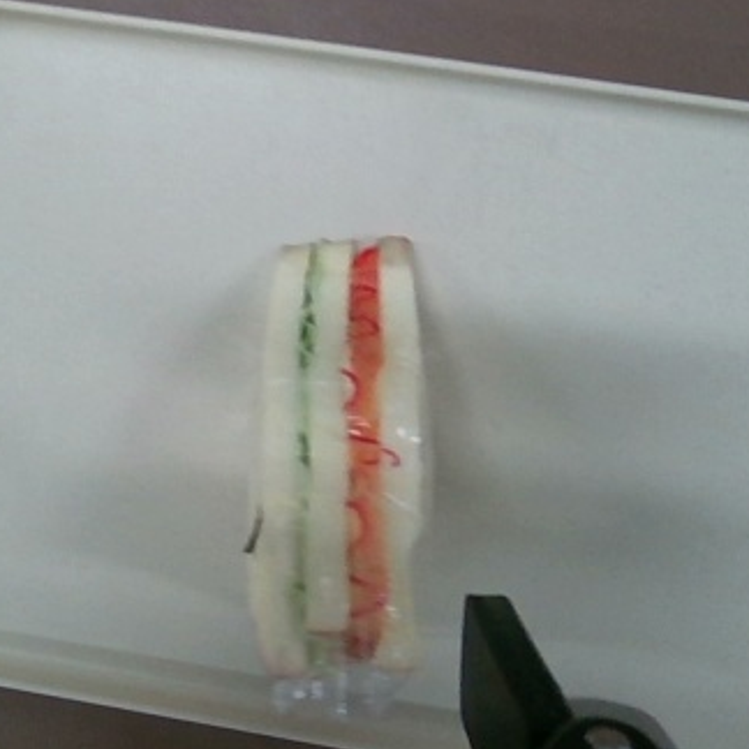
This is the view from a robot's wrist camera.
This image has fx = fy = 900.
How far ahead of the fingertips is the sandwich, measured along the gripper's pointing direction? [centimeters] Number only.
11.7

Up or down from the gripper's aim in the wrist cam: how far to the tray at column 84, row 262? [centimeters] Number only. Positive means down.
-4.4

In the approach direction, what's the distance between the fingertips and the tray? [centimeters] Number only.
18.5

Which way should I jog the tool to line it up with the tray, left or right?
left

